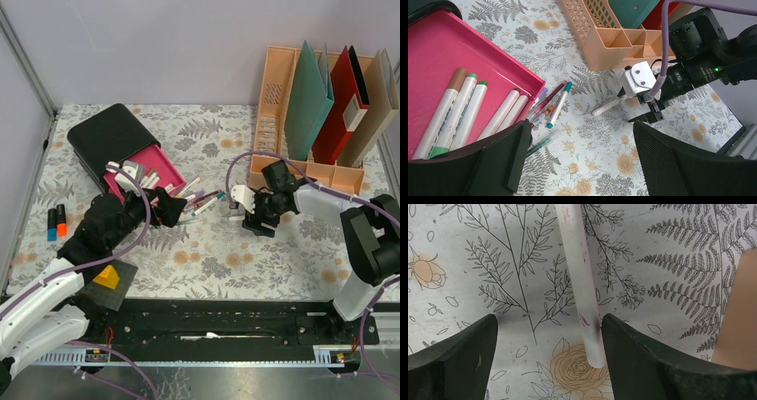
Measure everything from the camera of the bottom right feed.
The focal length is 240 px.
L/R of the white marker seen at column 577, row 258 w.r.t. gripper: Right
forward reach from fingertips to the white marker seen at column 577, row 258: 17 millimetres
